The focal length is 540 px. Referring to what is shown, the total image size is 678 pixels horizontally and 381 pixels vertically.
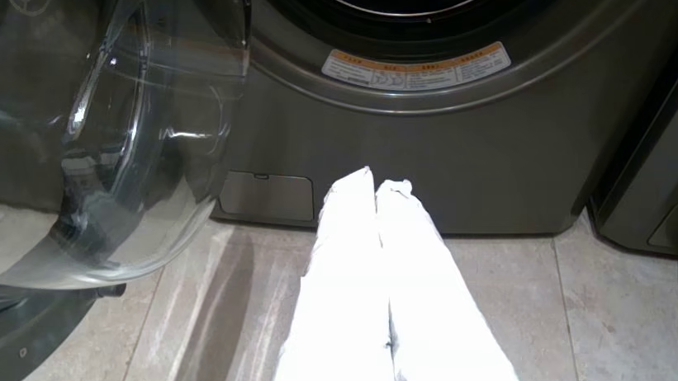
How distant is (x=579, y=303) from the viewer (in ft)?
2.823

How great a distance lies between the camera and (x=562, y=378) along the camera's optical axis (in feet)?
2.542

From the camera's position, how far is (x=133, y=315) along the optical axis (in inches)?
32.76

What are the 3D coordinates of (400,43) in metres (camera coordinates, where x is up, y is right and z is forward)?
(0.189, 0.078, 0.705)

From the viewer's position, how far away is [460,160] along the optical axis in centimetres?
79.1

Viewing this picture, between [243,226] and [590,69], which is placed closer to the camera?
[590,69]

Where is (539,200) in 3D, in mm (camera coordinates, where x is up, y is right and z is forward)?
(-17, 313, 854)

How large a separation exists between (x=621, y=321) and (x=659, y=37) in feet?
1.432

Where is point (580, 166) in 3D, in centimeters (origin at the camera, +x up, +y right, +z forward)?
(3.4, 35.0, 79.8)

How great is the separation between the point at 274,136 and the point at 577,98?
406 mm

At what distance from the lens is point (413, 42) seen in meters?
0.706

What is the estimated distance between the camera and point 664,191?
2.656 ft

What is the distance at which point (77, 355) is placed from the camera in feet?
2.581

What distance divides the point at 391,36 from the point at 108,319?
23.65 inches

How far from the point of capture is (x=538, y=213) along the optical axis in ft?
2.880

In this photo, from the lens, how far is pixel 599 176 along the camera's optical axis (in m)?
0.834

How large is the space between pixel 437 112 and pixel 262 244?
383mm

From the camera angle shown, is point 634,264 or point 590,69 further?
point 634,264

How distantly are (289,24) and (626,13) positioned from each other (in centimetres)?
38.8

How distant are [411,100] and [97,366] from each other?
1.962ft

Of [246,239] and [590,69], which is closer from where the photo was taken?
[590,69]
